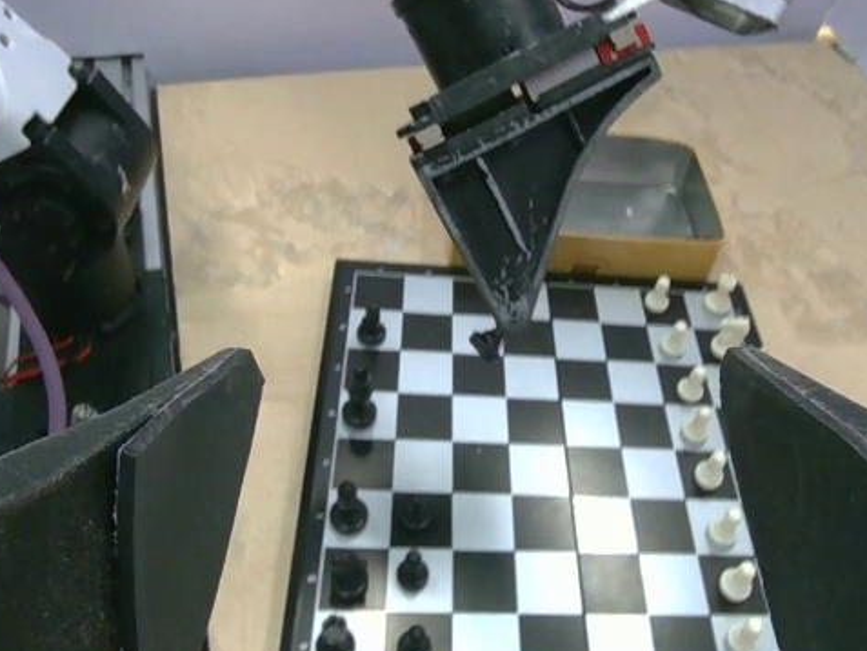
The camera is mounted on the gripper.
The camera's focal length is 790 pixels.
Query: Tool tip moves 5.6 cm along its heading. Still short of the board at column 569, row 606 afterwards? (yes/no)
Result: No
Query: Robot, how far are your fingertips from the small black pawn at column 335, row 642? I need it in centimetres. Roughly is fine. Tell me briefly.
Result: The gap is 25 cm.
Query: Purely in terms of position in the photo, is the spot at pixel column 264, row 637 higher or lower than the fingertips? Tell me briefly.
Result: The spot at pixel column 264, row 637 is lower in the photo.
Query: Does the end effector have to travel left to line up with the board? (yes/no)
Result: No
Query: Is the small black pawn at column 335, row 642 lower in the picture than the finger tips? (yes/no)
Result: Yes.
